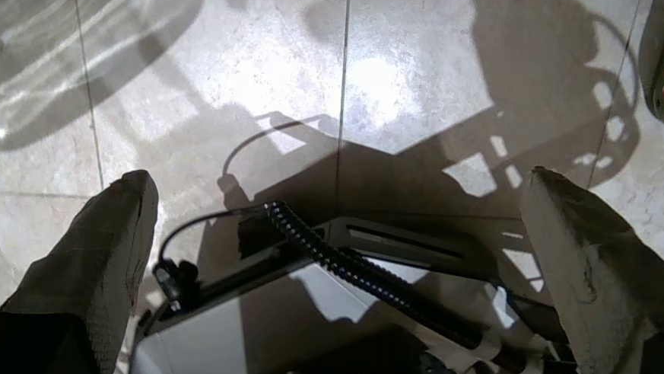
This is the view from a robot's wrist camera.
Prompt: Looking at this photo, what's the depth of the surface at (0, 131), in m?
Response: ~0.669 m

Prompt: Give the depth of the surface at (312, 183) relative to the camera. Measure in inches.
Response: ~27.1 in

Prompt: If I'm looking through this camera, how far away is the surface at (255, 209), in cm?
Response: ~70.1 cm

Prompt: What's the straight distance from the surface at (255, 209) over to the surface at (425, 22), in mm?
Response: ~330 mm

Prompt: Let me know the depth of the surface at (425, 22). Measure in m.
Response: ~0.611 m

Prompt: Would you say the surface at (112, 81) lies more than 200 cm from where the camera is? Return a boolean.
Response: false

